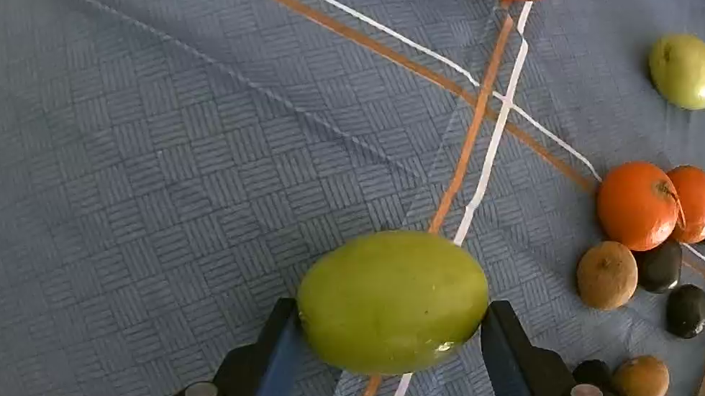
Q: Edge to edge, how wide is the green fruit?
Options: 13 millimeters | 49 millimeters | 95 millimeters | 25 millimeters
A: 49 millimeters
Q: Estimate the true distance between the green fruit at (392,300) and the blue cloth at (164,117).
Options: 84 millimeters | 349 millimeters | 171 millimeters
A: 84 millimeters
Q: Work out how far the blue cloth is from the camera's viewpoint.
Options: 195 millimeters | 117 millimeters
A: 117 millimeters
